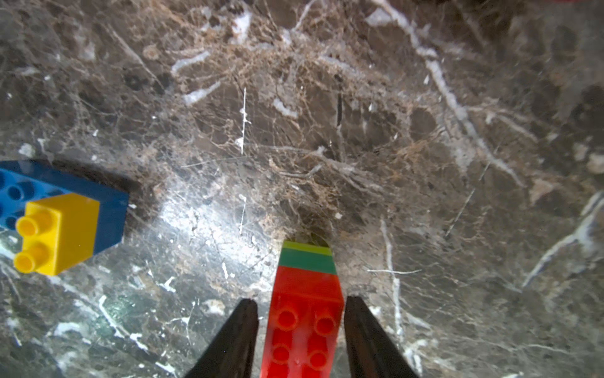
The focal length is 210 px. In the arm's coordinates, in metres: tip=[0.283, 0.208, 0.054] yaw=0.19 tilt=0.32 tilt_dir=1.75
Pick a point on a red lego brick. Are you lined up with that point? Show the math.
Red lego brick: pixel (307, 302)
Going straight down, the gripper lands at: (302, 308)
Offset right in the picture ≈ 0.002 m
Offset up in the picture ≈ 0.005 m
Picture right, in the arm's axes = (cos(yaw), sin(yaw)) = (cos(0.19), sin(0.19)) = (0.982, 0.189)
Picture up, in the arm's axes = (-sin(yaw), cos(yaw)) = (-0.189, 0.982)
Move = offset right × picture right + offset up × picture up = 0.002 × (0.982, 0.189) + 0.005 × (-0.189, 0.982) = (0.001, 0.005) m
Goal = tip + move = (0.283, 0.208) + (0.001, 0.005) = (0.284, 0.213) m
Distance to move = √(0.001² + 0.005²) = 0.005 m
Lined up (within 0.02 m)? 0.005 < 0.02, so yes
